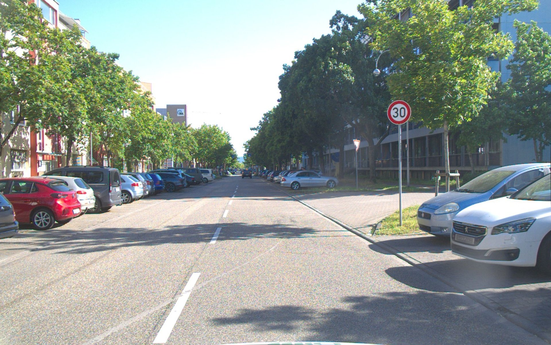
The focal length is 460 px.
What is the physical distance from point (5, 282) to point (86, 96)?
21.9 m

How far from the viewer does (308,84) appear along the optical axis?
104ft

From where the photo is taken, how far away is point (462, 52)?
1295cm

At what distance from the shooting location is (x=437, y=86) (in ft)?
43.7

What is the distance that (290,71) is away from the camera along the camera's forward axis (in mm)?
38816

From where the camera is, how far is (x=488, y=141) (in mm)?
34229

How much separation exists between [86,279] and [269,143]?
5934 centimetres

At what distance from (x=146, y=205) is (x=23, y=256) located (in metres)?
13.0

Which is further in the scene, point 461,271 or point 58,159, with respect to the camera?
point 58,159

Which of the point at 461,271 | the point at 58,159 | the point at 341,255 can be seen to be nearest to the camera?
the point at 461,271

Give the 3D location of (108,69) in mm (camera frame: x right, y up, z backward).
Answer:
(-12201, 6779, -33040)

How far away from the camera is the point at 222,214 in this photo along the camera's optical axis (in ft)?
56.3

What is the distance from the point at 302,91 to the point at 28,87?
16.3m

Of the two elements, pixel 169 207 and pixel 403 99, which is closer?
pixel 403 99

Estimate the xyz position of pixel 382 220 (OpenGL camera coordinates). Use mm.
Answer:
(2813, -1324, -12667)

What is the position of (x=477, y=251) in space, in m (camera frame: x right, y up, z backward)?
(2.92, -1.16, -6.87)

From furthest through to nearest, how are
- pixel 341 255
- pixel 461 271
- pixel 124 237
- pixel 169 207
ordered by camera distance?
pixel 169 207 > pixel 124 237 > pixel 341 255 > pixel 461 271

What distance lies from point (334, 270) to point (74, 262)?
15.8 ft

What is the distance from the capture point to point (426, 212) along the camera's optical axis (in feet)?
32.4

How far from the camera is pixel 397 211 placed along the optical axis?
48.0 feet

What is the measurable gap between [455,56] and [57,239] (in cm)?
1143

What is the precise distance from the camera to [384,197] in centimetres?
2243

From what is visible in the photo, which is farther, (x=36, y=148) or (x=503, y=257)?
(x=36, y=148)
